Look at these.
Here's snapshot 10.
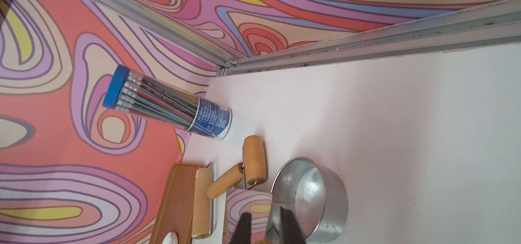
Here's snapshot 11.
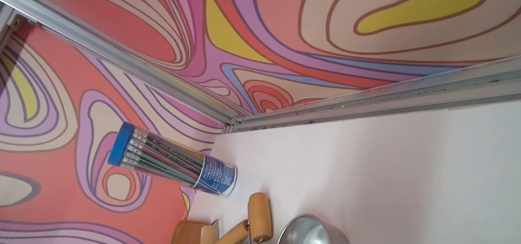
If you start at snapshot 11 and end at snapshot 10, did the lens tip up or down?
down

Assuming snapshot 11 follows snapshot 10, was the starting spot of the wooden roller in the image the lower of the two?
no

